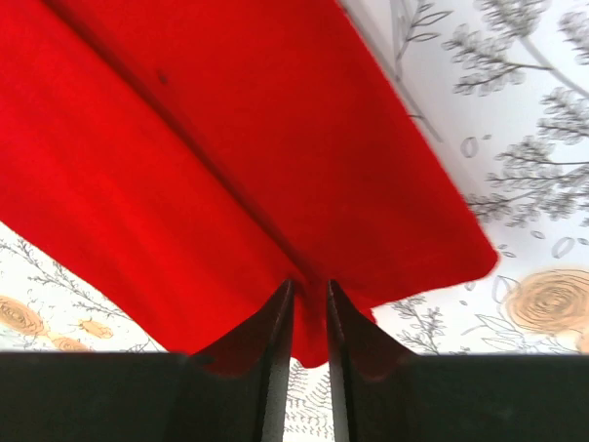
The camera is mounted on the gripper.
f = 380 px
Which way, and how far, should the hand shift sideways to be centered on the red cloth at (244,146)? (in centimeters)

2 centimeters to the left

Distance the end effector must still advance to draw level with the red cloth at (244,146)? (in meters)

~0.03 meters

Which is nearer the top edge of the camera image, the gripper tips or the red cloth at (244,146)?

the red cloth at (244,146)

